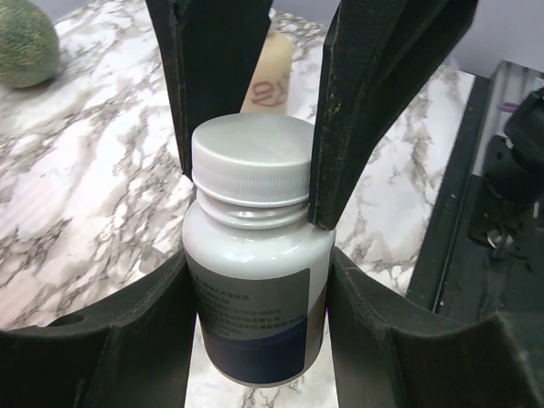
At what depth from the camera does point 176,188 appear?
0.449m

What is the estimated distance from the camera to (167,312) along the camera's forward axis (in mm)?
102

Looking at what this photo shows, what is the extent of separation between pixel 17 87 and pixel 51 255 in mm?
285

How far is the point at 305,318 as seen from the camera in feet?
0.376

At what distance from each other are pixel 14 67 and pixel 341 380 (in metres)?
0.571

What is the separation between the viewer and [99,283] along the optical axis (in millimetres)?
375

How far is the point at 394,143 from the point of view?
0.514 metres

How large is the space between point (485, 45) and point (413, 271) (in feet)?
1.572

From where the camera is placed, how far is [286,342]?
0.116 m

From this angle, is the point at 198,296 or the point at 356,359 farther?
the point at 198,296

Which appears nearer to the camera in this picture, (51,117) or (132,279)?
(132,279)

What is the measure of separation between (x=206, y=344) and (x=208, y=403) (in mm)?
225

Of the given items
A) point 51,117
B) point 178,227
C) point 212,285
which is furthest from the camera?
point 51,117

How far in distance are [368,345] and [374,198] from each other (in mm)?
399

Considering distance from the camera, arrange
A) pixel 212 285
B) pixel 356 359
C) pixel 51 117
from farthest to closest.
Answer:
pixel 51 117 > pixel 212 285 > pixel 356 359

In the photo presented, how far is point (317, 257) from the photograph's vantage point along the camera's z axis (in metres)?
0.105

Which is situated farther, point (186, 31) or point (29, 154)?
point (29, 154)

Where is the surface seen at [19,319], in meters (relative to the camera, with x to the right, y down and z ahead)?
(-0.247, 0.113, 0.350)

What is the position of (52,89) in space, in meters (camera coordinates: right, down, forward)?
(-0.330, -0.173, 0.543)

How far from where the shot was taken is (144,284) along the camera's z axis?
10.3 cm

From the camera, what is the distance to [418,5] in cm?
8.0

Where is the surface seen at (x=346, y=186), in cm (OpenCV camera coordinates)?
(2.0, -0.5, 9.5)

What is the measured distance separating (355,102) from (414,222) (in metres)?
0.395
